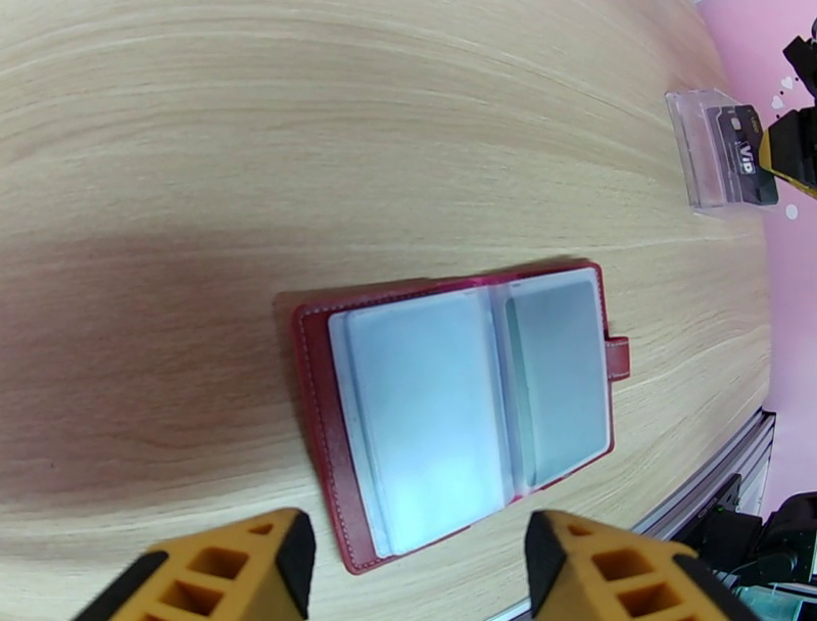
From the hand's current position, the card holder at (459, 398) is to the right.
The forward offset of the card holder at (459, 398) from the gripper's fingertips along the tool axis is 7.1 cm.
